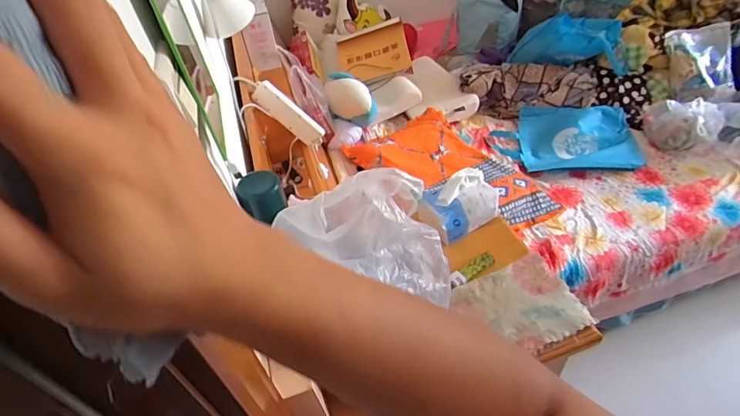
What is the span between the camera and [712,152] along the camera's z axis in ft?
4.95

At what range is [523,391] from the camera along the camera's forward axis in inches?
10.87

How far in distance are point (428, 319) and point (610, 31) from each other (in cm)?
185.0

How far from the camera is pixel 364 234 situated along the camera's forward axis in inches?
21.54

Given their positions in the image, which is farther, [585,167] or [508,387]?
[585,167]

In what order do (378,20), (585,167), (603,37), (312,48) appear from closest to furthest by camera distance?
(585,167) < (603,37) < (312,48) < (378,20)

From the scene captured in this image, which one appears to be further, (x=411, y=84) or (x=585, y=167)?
(x=411, y=84)

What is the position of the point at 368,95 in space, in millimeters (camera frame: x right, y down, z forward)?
(-4, -412, 1578)

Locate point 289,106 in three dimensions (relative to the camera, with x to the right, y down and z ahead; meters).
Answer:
(-0.200, -0.252, 1.070)

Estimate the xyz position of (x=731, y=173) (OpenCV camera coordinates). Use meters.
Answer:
(1.171, -0.111, 1.391)

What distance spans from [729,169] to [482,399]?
1.64 m

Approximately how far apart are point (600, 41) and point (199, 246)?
1.92 meters

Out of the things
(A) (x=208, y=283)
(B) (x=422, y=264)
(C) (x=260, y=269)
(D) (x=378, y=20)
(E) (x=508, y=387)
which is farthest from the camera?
(D) (x=378, y=20)

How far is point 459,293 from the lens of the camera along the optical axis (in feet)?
2.25

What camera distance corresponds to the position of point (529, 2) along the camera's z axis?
211.5cm

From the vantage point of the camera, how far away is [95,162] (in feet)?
0.46

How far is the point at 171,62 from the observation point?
420mm

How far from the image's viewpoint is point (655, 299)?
1.45 metres

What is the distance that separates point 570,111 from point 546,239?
0.68 metres

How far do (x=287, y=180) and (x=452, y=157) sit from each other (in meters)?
0.65

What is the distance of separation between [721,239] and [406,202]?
1.22m

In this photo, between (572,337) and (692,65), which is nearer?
(572,337)

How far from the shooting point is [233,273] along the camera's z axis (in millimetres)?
181
